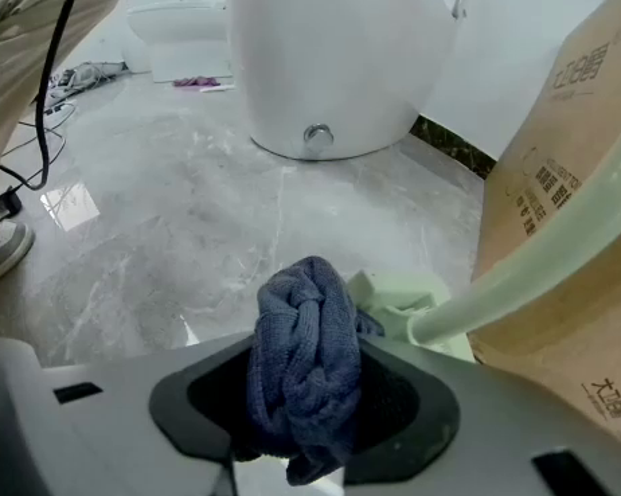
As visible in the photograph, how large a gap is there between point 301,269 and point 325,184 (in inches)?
11.38

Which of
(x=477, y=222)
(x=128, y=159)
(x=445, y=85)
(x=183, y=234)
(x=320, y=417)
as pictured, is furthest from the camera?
(x=445, y=85)

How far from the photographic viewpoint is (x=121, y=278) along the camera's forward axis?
0.180 m

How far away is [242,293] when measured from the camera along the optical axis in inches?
8.20

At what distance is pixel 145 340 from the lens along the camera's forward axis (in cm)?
15.4

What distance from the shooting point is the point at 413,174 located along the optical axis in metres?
0.490

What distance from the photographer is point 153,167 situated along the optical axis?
0.993 feet

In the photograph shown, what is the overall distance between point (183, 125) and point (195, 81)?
60.4 cm

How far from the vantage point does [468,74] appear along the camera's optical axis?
0.480 meters

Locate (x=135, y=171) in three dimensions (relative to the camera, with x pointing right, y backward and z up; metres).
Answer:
(-0.324, -0.287, 0.136)

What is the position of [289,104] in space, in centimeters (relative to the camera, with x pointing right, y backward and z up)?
(-3.6, -30.1, 24.9)

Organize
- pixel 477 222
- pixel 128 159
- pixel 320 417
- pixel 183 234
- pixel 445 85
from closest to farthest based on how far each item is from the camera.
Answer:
pixel 320 417
pixel 183 234
pixel 128 159
pixel 477 222
pixel 445 85

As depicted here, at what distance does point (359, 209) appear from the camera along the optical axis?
341 mm

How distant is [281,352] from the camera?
0.084 metres

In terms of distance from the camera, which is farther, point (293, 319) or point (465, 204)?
point (465, 204)

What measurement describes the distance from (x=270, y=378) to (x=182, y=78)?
4.493ft

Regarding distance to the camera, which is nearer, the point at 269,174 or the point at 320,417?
the point at 320,417

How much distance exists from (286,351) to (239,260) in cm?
16.8

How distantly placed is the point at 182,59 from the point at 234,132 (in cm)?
89.5

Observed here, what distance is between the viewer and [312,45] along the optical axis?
21.6cm

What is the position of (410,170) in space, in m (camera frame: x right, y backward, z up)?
(0.279, -0.503, 0.212)

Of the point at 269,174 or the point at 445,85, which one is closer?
the point at 269,174

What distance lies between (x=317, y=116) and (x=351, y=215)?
18.9cm
